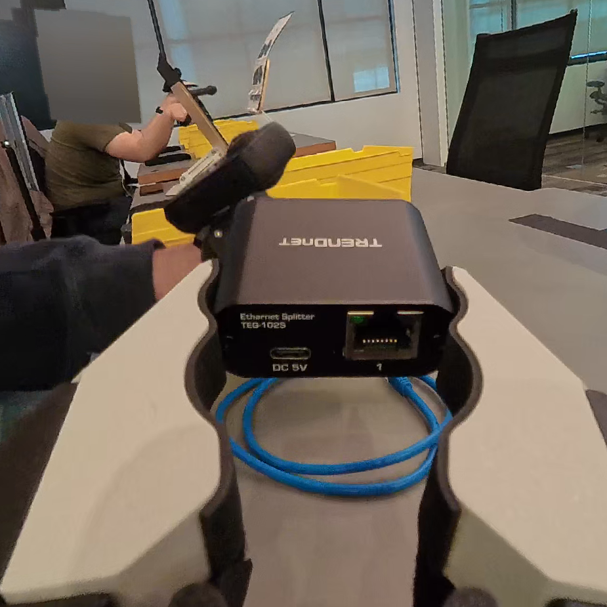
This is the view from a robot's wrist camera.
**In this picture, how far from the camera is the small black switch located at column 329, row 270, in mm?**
I'd say 121 mm.

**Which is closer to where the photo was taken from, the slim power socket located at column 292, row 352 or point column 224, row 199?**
The slim power socket located at column 292, row 352 is nearer.

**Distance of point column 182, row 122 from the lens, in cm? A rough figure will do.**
The camera is 203 cm from point column 182, row 122.

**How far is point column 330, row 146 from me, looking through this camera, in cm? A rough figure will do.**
Maybe 206 cm.

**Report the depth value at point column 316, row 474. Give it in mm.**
That's 306 mm.

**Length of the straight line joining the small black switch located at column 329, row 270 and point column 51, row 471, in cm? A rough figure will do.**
My estimate is 7 cm.

